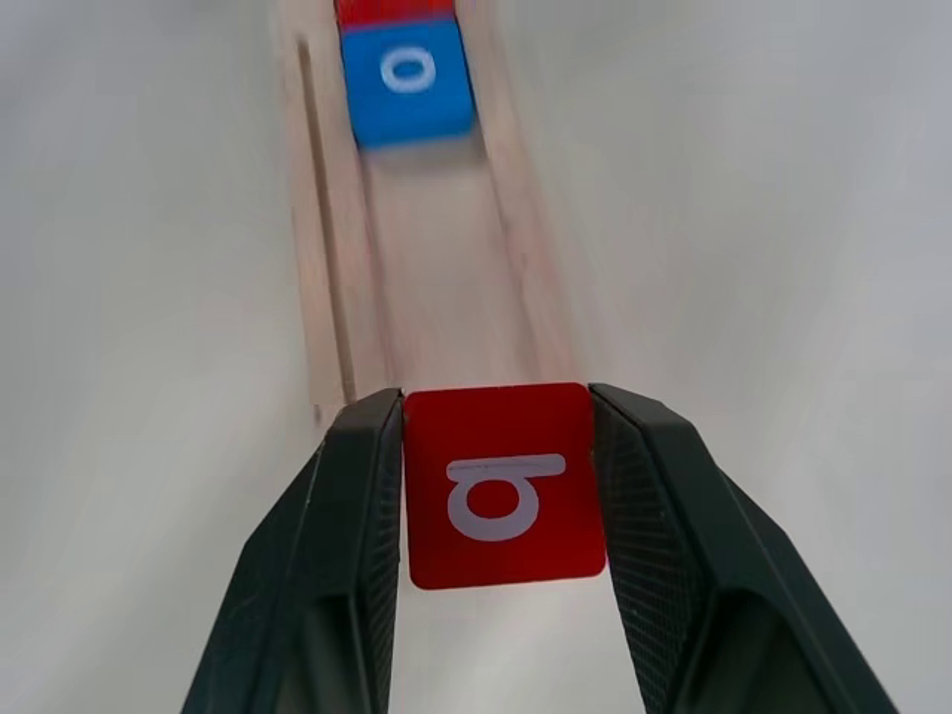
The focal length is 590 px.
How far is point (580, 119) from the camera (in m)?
0.161
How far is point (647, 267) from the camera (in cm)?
15.1
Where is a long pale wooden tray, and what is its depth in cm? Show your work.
Location: (432, 286)
Edge pixels: (294, 209), (532, 174)
Size in the image = √((532 − 294)² + (209 − 174)²) = 241 px
Real size ≈ 6.0 cm
Depth = focal length × real size ÷ size in the image = 590 × 6.0 ÷ 241 = 14.7 cm
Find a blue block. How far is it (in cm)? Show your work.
Location: (405, 70)
Edge pixels: (346, 90), (467, 73)
Size in the image = √((467 − 346)² + (90 − 73)²) = 122 px
Real size ≈ 3.0 cm
Depth = focal length × real size ÷ size in the image = 590 × 3.0 ÷ 122 = 14.5 cm
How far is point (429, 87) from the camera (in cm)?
14.2
